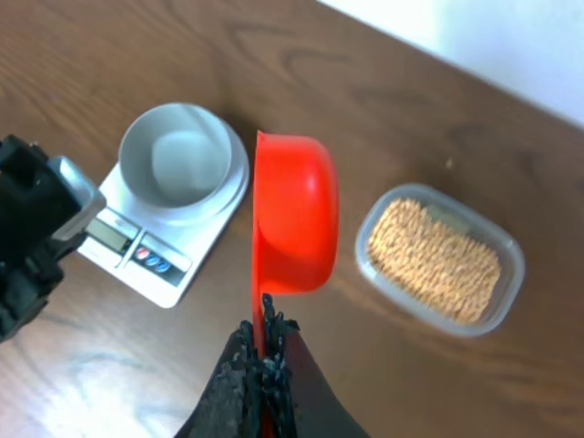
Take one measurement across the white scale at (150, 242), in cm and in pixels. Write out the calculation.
Physical span ~ 21.5 cm
Opposite edges: (116, 276), (214, 117)
Span in the image = sqrt((214 - 116)**2 + (276 - 117)**2) = 187 px
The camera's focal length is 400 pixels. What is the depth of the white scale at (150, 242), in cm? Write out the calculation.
Depth = focal length * physical span / span in the image = 400 * 21.5 / 187 = 46.0 cm
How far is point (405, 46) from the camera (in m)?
0.54
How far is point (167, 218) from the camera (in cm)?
44.6
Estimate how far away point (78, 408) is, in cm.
43.7
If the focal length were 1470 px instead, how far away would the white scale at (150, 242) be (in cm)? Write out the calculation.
Depth = focal length * physical span / span in the image = 1470 * 21.5 / 187 = 169.0 cm
